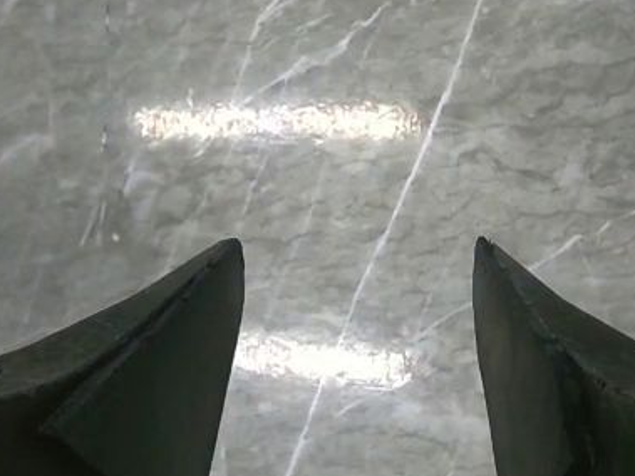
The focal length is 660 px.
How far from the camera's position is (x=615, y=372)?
76 mm

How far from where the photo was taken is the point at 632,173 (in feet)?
0.941

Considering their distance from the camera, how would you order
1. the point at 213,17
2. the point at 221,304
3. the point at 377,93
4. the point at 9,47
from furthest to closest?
1. the point at 9,47
2. the point at 213,17
3. the point at 377,93
4. the point at 221,304

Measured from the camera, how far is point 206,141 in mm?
356

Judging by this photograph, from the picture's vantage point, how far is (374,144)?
12.83 inches

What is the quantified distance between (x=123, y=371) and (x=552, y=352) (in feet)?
0.178

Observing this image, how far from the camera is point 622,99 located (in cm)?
28.6

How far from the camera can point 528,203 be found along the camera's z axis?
303mm

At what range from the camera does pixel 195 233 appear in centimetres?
36.2

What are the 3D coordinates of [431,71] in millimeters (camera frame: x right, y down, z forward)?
(56, -81, 313)

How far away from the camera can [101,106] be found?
0.375 metres

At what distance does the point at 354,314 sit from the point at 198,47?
16.4 cm

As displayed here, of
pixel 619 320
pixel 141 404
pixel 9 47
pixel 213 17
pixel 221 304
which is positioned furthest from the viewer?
pixel 9 47

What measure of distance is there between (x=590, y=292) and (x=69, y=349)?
26.1 centimetres

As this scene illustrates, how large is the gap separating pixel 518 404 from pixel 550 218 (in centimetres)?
21.8

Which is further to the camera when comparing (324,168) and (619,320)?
(324,168)

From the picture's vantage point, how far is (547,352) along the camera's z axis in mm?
84

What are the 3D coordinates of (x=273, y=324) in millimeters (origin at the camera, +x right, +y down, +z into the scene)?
(-22, 44, 351)

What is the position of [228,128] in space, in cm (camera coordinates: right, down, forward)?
(-4.7, -5.8, 35.1)

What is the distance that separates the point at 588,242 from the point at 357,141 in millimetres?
121

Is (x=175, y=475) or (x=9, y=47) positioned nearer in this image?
(x=175, y=475)

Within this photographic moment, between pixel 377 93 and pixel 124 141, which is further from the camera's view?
pixel 124 141
